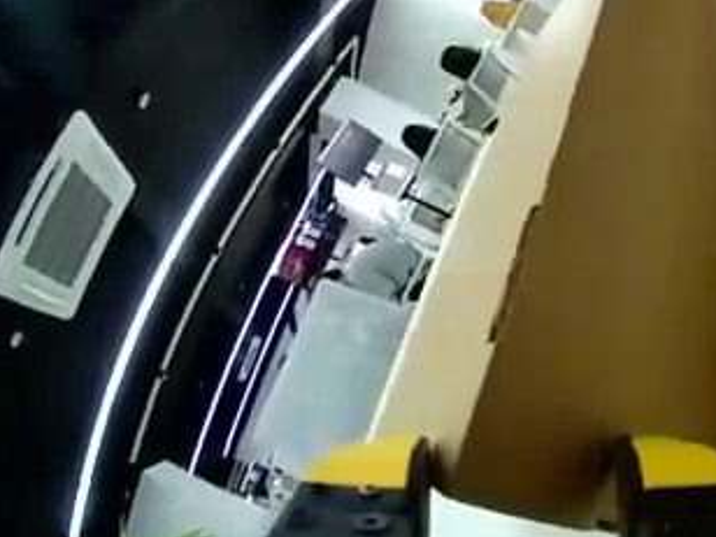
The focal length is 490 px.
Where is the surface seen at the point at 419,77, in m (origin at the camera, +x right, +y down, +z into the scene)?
(0.740, -2.554, 6.217)

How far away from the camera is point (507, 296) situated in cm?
12.2

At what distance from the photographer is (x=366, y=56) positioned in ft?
21.015

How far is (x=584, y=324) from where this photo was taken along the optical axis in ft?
0.391

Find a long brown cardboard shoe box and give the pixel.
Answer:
(633, 222)

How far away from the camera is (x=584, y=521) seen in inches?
4.15

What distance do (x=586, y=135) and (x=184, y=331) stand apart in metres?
5.656

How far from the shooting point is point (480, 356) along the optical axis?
4.89 inches

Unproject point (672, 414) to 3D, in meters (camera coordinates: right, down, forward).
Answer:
(0.086, 0.045, 0.114)

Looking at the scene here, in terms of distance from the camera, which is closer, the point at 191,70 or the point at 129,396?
the point at 191,70

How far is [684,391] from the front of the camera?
4.58 inches

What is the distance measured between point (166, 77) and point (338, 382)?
277.1 centimetres

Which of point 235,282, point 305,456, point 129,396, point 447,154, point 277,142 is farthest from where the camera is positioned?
point 235,282

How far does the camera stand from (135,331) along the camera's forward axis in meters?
3.840

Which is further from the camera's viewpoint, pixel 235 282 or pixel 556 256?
pixel 235 282

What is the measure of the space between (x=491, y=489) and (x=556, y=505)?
0.018 meters

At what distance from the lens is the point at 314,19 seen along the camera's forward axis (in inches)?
189.85

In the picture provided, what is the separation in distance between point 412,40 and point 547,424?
655.9 cm
